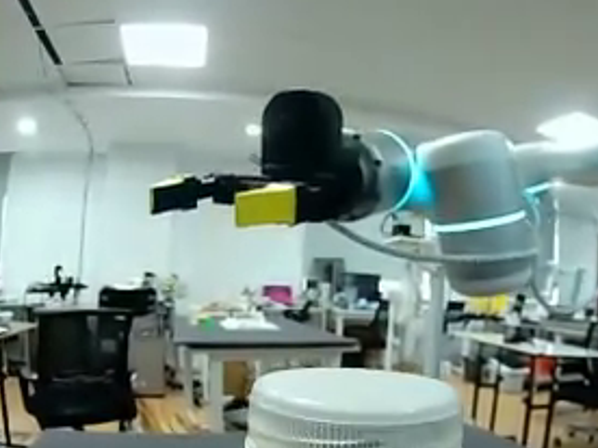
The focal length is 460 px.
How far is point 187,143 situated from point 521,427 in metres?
3.241

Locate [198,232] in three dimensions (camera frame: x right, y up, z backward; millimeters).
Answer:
(-770, -53, -3470)

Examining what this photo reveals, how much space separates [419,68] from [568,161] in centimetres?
198.5

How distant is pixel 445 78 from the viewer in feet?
8.336

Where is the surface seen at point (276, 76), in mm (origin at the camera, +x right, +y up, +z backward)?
(-142, 870, -2604)

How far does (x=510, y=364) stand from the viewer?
3702mm

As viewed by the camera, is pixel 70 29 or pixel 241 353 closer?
pixel 241 353

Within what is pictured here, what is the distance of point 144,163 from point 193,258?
83.5 centimetres

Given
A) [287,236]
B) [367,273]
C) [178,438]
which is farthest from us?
[367,273]

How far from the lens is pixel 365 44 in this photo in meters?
2.252

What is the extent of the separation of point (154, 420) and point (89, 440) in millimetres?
2228

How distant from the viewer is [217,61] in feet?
7.957

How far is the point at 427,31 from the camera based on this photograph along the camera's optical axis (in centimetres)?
209.0

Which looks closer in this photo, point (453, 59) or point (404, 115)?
point (453, 59)

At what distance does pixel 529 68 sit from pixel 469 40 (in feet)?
1.516

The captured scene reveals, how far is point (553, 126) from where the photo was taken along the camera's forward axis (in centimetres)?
295.8

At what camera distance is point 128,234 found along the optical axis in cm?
327.7

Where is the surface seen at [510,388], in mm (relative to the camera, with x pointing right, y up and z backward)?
(1933, -1461, -3682)

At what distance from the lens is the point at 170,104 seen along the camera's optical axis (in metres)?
2.757

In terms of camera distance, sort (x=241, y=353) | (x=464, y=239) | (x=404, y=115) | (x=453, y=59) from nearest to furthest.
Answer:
(x=464, y=239) → (x=241, y=353) → (x=453, y=59) → (x=404, y=115)

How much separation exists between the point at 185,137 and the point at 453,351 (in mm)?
3047

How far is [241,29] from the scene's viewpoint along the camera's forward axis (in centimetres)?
213.1

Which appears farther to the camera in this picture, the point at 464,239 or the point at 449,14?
the point at 449,14
